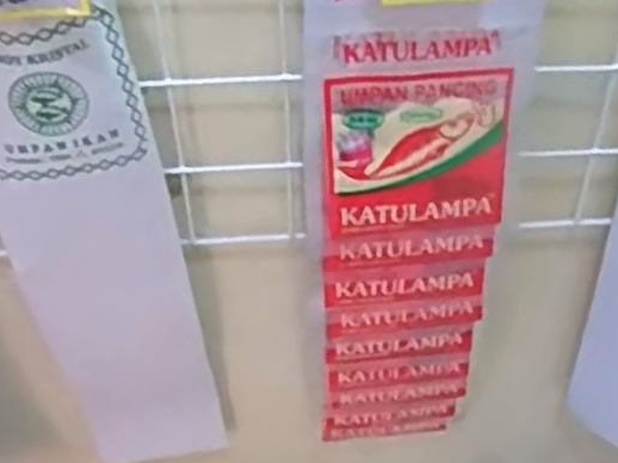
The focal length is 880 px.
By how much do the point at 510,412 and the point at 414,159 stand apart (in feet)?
1.13

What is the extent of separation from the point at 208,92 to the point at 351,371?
228 mm

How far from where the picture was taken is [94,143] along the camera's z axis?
45.5 cm

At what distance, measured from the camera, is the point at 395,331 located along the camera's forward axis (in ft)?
1.85

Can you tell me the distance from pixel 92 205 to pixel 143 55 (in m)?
0.09

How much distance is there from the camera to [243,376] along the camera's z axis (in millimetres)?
660

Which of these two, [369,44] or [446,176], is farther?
[446,176]

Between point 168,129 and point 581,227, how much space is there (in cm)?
26.2

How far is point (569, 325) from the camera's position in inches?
25.34

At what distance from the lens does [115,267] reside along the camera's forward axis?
1.697ft

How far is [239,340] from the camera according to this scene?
0.63 meters

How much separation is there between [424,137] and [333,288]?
0.386 feet

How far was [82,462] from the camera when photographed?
2.381ft

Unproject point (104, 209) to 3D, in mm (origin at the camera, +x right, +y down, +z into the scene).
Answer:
(-109, -12, 485)

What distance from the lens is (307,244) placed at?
531 mm

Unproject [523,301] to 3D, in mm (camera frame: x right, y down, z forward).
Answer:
(150, 49, 607)

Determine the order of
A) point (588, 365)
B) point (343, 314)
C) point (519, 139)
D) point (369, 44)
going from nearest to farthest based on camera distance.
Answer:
point (369, 44)
point (519, 139)
point (343, 314)
point (588, 365)

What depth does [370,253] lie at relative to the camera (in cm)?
50.8

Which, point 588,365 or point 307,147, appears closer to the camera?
point 307,147

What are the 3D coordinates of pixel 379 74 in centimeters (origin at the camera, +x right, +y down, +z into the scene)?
(3.6, -7.9, 43.7)

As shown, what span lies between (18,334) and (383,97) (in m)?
0.35

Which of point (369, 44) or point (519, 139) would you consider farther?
point (519, 139)

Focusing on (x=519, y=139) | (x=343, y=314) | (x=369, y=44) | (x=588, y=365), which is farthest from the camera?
(x=588, y=365)
